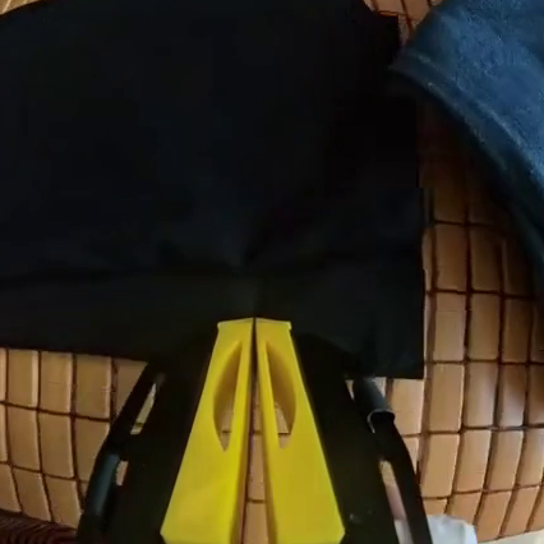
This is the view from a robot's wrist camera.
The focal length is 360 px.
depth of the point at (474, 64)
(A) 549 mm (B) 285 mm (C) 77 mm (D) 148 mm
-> (D) 148 mm
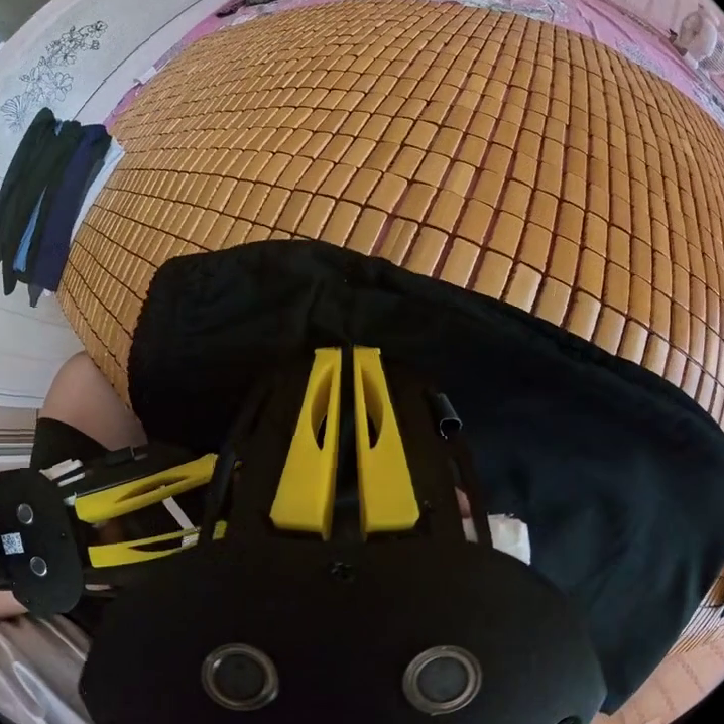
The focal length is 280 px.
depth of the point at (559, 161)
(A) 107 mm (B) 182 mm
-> (B) 182 mm
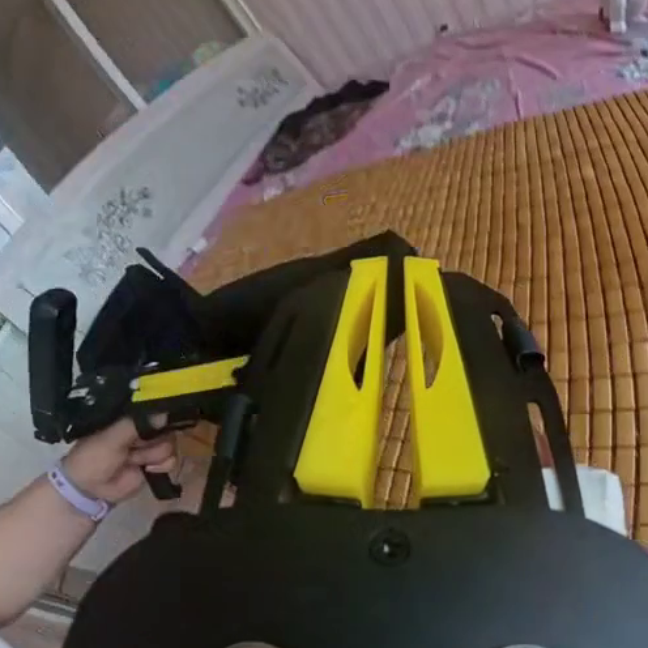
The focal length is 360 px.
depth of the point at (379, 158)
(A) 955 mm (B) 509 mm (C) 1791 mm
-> (A) 955 mm
